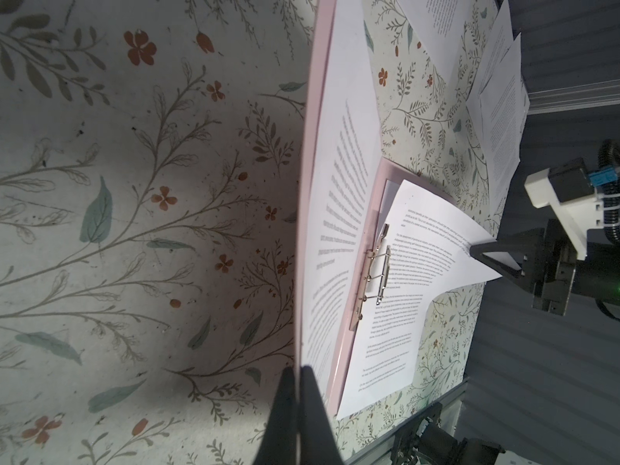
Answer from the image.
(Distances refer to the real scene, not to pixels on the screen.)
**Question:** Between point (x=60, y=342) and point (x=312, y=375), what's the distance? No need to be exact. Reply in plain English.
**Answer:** In the real scene, point (x=60, y=342) and point (x=312, y=375) are separated by 15 centimeters, point to point.

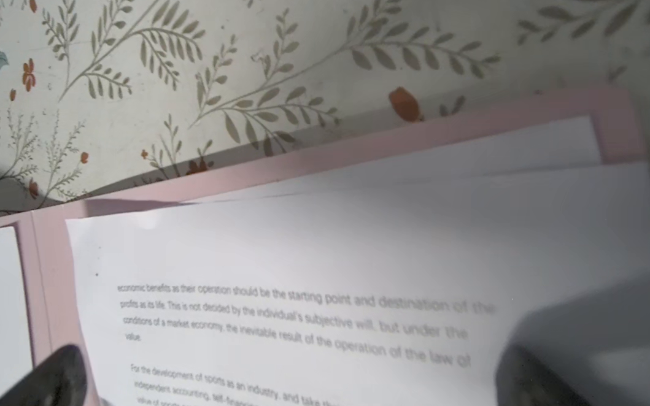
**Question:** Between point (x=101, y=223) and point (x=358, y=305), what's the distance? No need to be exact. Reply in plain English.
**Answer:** In the real scene, point (x=101, y=223) and point (x=358, y=305) are separated by 12 centimeters, point to point.

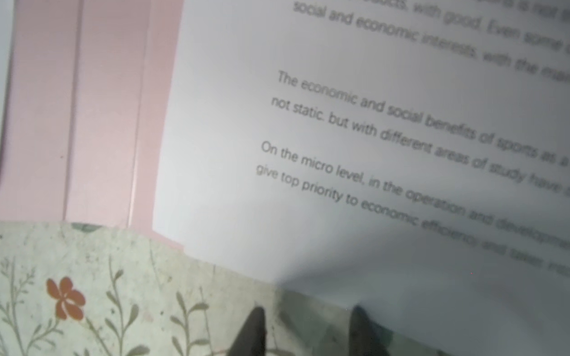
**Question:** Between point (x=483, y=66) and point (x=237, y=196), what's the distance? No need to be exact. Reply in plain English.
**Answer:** In the real scene, point (x=483, y=66) and point (x=237, y=196) are separated by 8 centimeters, point to point.

